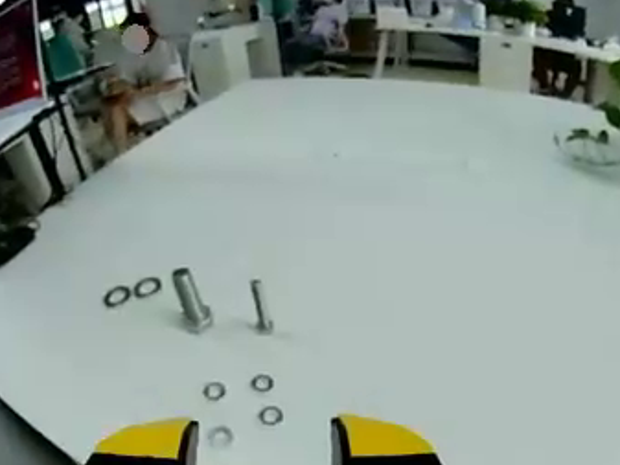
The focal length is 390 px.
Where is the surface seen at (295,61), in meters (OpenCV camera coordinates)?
(-0.117, -1.974, 4.211)

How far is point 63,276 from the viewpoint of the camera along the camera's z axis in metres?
0.448

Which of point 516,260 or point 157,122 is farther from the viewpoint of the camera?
point 157,122

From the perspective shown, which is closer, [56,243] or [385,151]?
[56,243]

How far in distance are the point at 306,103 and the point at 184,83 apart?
177.2 centimetres

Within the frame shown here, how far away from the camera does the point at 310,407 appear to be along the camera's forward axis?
0.942 feet

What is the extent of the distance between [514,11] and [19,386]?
3.604 metres

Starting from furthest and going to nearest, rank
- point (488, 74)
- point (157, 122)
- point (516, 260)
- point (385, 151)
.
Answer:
point (488, 74)
point (157, 122)
point (385, 151)
point (516, 260)

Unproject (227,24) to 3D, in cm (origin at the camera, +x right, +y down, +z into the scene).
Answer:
(-96.6, -268.1, 442.1)

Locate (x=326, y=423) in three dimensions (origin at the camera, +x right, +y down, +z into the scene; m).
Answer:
(0.017, 0.145, 0.274)

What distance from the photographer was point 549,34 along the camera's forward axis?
2667 mm

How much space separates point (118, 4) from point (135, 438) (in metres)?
6.111

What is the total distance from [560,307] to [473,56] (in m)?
5.026

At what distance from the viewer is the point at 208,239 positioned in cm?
49.0

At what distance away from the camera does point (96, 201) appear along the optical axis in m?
0.624

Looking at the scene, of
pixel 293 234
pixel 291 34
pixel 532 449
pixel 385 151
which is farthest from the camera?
pixel 291 34

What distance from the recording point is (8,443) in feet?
0.789

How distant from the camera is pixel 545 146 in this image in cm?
67.1

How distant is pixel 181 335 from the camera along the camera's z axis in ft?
1.173

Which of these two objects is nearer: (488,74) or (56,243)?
(56,243)

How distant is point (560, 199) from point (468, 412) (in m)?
0.401

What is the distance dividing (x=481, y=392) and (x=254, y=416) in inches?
7.34

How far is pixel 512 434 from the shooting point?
0.245 m
